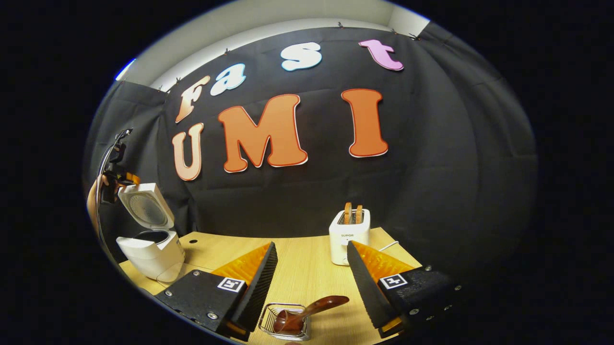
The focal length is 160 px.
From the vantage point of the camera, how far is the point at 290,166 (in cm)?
56.2

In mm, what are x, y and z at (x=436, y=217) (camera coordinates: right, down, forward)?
(503, 181, 432)

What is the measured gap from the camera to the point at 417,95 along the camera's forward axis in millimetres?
448

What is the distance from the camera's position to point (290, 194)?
1.921 ft

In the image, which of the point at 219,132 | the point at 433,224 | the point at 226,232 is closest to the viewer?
the point at 433,224

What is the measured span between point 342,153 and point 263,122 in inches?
12.74

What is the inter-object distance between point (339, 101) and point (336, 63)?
23.3 centimetres

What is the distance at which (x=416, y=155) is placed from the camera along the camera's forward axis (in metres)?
0.492

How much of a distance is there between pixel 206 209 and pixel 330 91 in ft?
2.755

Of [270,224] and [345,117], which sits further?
[270,224]

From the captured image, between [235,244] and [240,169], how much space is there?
40.4cm

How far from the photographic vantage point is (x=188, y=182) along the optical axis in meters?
0.641

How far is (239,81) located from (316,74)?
361mm

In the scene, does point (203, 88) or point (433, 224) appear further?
point (203, 88)

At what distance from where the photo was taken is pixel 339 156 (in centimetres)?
53.8

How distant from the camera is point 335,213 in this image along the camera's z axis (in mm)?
585

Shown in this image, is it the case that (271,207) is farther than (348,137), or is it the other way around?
(271,207)

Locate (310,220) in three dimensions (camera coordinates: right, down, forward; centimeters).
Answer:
(0.7, 19.9, 60.1)

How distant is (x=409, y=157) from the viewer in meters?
0.502

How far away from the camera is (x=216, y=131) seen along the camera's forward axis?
56.7 centimetres

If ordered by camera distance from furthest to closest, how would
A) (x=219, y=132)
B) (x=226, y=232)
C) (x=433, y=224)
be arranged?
(x=226, y=232)
(x=219, y=132)
(x=433, y=224)

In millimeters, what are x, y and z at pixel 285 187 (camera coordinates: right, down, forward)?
(-90, 45, 582)

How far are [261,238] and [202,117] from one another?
735 mm
